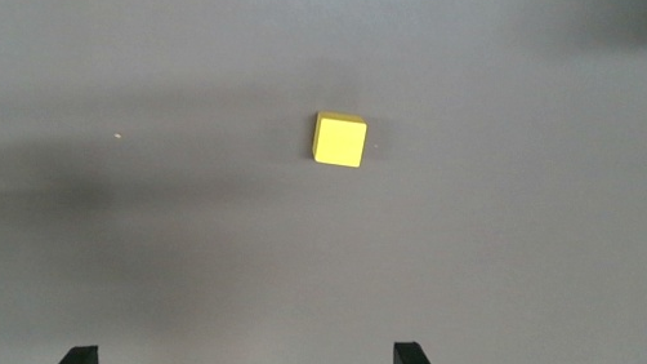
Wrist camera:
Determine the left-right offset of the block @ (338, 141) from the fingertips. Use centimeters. Approximately 7.7cm right.
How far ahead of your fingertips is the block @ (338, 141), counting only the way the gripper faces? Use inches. About 15.2in.
